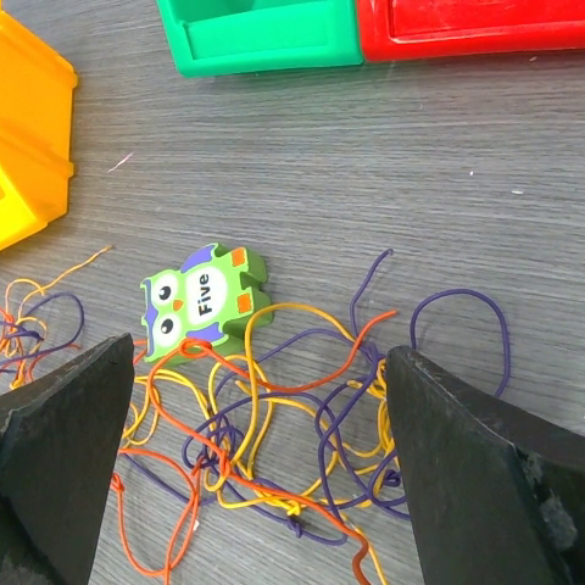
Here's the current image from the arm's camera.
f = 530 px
Of the two sideways gaps around the yellow bin seen at (4, 177), is the gap to the left border the smaller one? Answer: yes
Counting pixel columns from the left edge, does the yellow bin seen at (4, 177) come after the middle column? Answer: no
